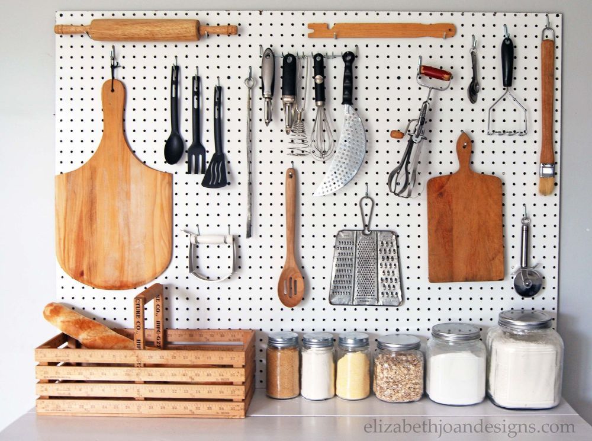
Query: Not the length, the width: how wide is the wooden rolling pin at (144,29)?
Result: 0.05 m
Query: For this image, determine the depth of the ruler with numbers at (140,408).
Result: 1.91 m
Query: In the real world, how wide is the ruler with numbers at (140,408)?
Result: 0.03 m
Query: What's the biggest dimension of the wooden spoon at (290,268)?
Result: 0.33 m
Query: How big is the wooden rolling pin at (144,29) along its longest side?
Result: 0.43 m
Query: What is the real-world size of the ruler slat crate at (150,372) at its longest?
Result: 0.49 m
